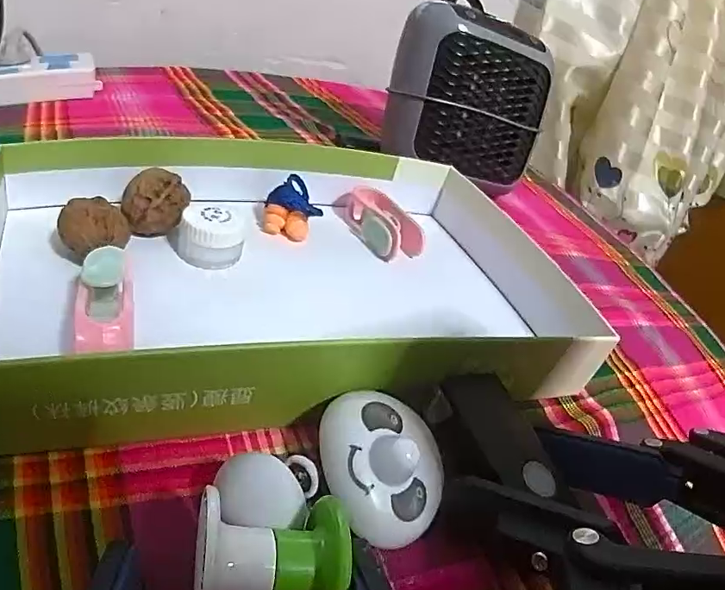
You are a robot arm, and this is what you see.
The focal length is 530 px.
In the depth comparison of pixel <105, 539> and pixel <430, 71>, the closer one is pixel <105, 539>.
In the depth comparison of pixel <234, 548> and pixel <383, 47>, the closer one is pixel <234, 548>.
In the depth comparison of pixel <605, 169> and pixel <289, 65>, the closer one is pixel <289, 65>.
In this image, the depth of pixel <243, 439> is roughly 148 mm.
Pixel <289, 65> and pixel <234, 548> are 616 mm apart.
